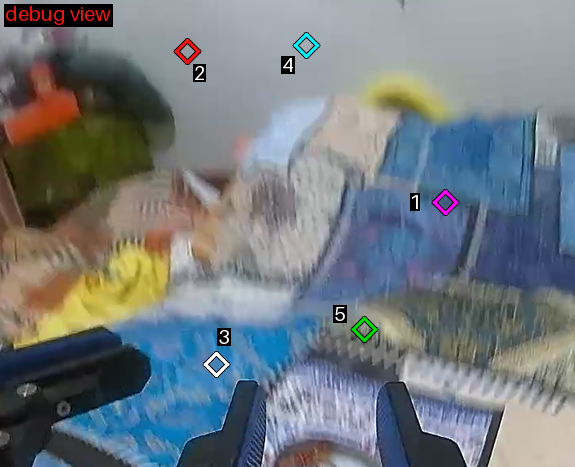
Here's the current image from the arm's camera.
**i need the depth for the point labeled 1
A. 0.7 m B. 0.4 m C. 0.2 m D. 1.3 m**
A

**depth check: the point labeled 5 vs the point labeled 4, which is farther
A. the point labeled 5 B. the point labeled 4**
B

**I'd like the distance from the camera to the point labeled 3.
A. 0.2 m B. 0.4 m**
B

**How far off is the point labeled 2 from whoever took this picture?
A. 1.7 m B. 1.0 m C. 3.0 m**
A

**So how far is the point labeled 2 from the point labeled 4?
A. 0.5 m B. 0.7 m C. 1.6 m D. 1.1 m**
A

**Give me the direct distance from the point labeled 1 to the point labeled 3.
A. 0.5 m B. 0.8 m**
A

